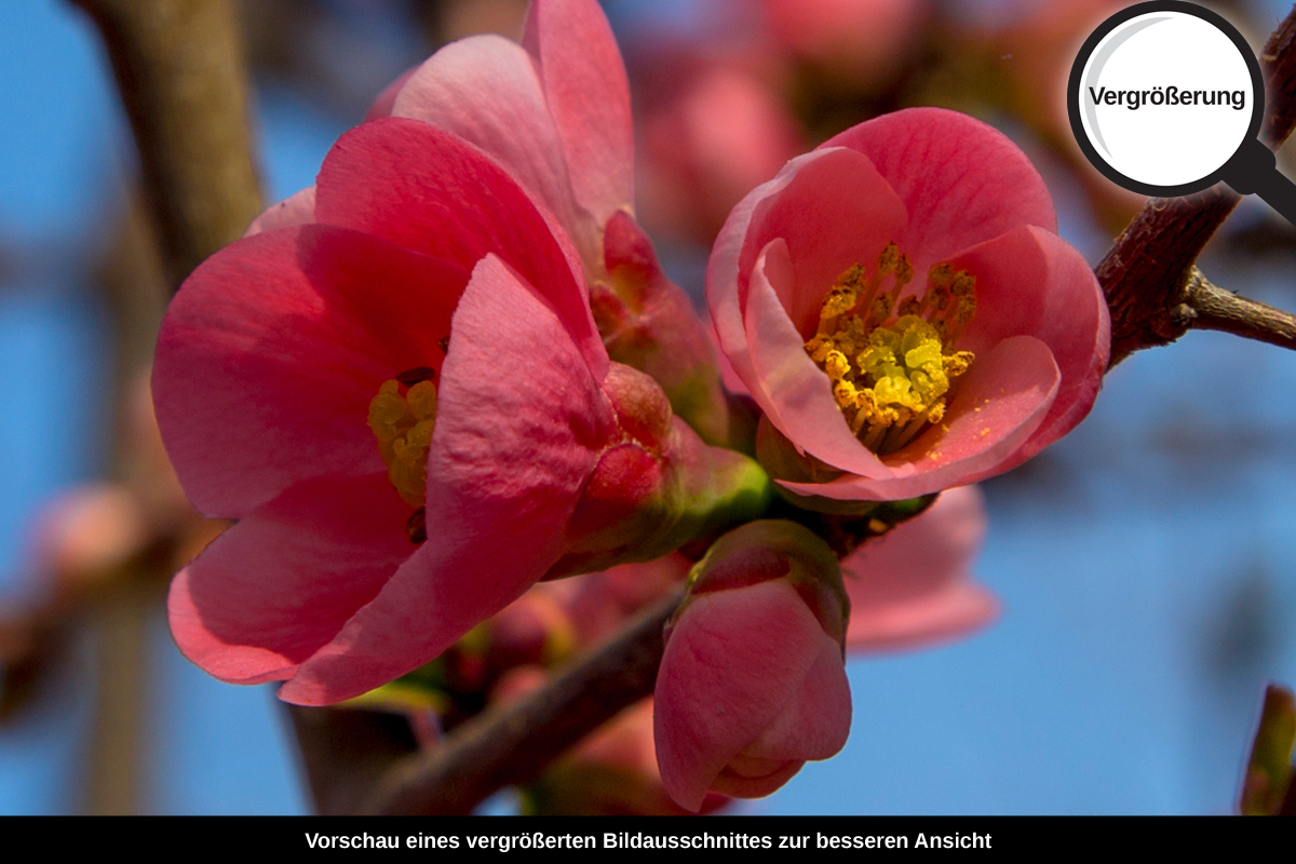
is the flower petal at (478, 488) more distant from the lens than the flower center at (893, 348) No.
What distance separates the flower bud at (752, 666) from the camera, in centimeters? The camera sees the flower bud at (752, 666) at a depth of 11.4 centimeters.
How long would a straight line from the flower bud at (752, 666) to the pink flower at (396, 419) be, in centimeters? The actual distance between the flower bud at (752, 666) and the pink flower at (396, 419) is close to 2.8 centimeters.
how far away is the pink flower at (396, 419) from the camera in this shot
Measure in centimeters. Relative to the camera, the pink flower at (396, 419) sits at a depth of 12.3 centimeters.
